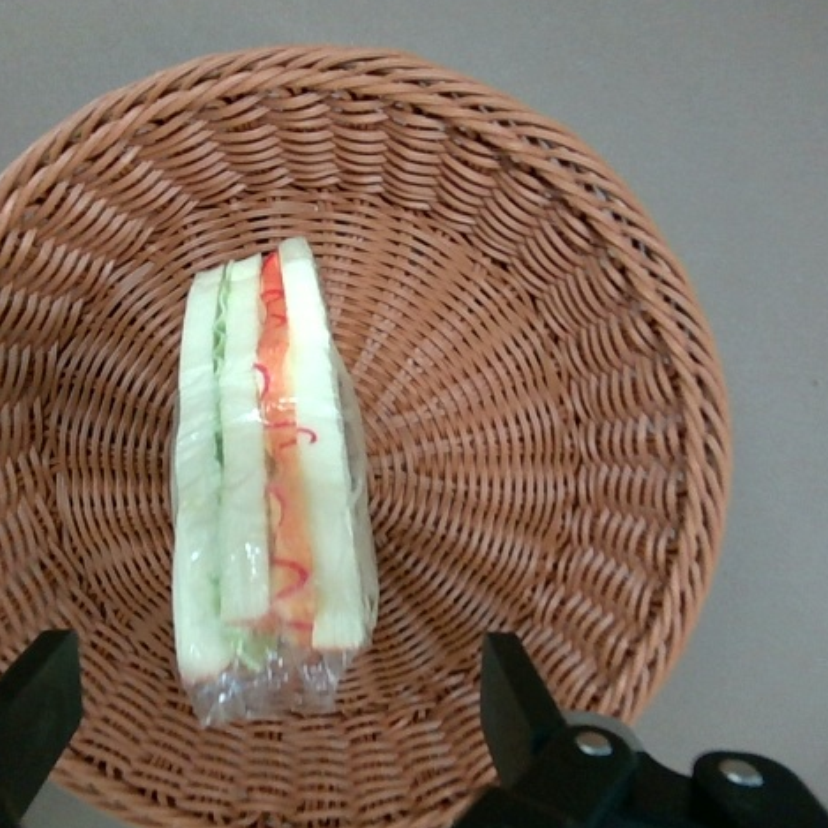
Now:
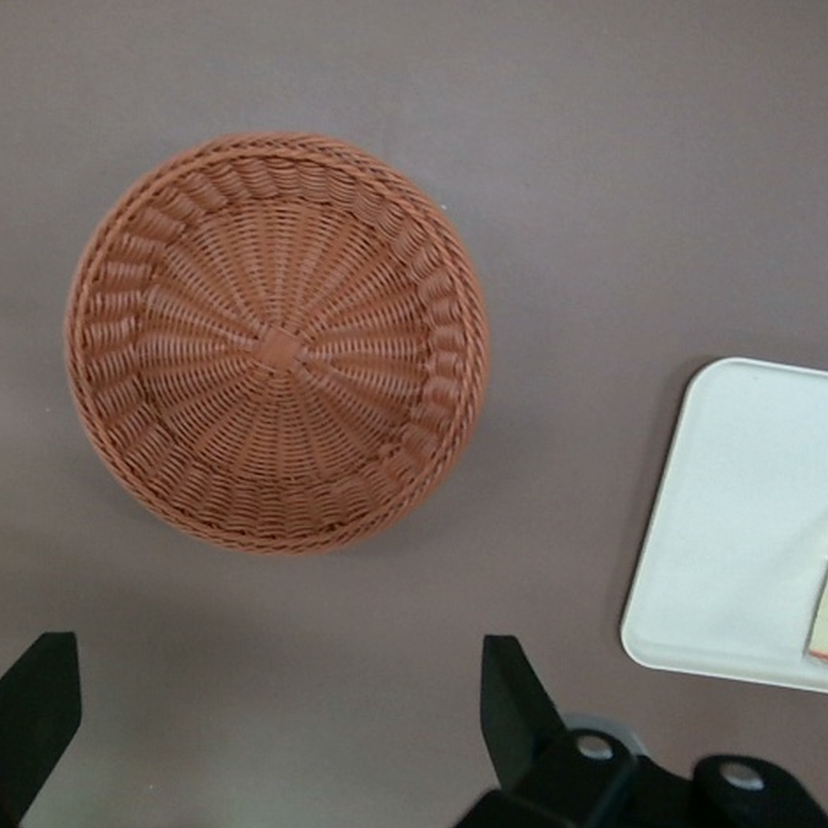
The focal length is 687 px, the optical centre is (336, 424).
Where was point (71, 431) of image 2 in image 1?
out of view
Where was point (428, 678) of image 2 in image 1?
out of view
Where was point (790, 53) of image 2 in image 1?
out of view
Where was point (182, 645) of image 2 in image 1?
out of view
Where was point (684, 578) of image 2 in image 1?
out of view
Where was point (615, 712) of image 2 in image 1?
out of view
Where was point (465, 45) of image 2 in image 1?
[827, 120]
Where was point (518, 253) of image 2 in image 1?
[749, 479]
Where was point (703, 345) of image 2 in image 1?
out of view
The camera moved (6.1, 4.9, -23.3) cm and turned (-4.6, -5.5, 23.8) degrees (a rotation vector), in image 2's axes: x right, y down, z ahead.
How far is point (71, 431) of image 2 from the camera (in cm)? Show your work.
Same point in image 1: out of view, so can't triangulate
Depth by eye ≈ 54.7 cm
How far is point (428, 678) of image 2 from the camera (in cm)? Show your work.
Same point in image 1: out of view, so can't triangulate
Depth by eye ≈ 59.3 cm
